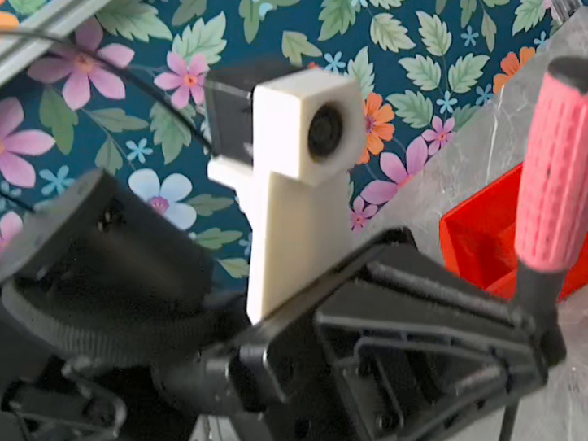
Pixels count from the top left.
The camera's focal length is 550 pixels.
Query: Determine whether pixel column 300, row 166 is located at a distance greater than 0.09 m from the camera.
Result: yes
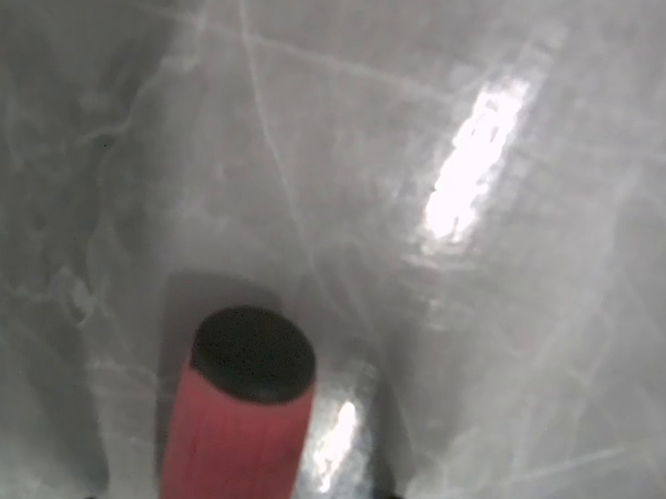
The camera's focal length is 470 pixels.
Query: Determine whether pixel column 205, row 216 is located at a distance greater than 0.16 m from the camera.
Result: no
